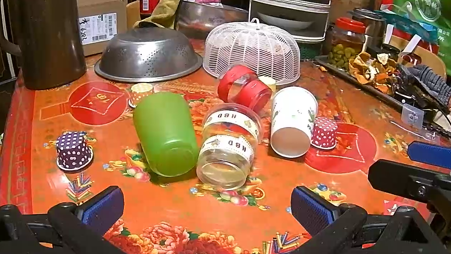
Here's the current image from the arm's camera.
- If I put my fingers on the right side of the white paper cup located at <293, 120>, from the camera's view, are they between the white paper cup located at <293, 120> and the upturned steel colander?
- no
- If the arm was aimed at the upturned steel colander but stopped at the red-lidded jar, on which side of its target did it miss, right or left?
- right
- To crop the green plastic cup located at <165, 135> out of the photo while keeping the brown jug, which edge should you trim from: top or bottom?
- bottom
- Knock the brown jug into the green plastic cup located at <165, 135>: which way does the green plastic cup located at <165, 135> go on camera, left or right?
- right
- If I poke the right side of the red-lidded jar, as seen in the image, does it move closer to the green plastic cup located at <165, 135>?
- yes
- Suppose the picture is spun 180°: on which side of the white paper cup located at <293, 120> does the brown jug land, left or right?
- right
